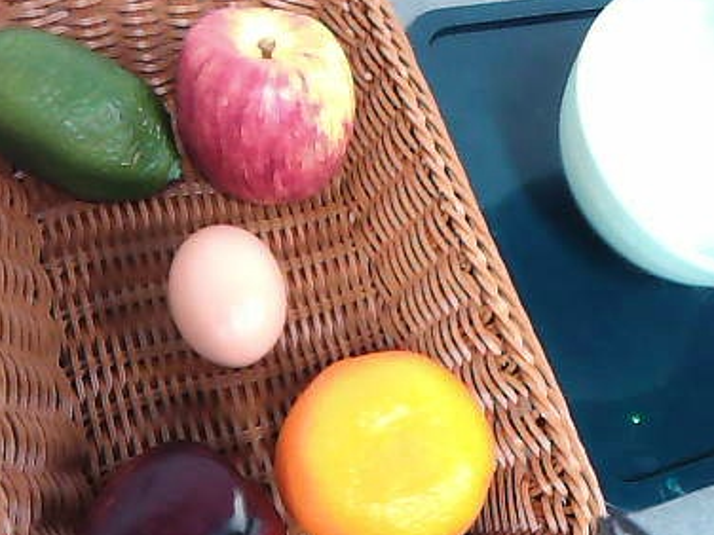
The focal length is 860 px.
The point at (234, 486) vs the point at (86, 336): is the first one nearer the camera? Reply YES or NO.
=> YES.
is the camera less than 80 centimeters away from the point at (97, 181)
Reply YES or NO.
=> YES.
What is the Euclidean distance between the point at (234, 486) and the point at (97, 181) in centimeters? No need to be exact.
=> About 14 centimeters.
Camera distance of the point at (648, 112) in centimeters? No need to be exact.
=> About 42 centimeters.
Depth estimate for the point at (680, 93), please. In centimeters, please. No need to be exact.
=> About 42 centimeters.
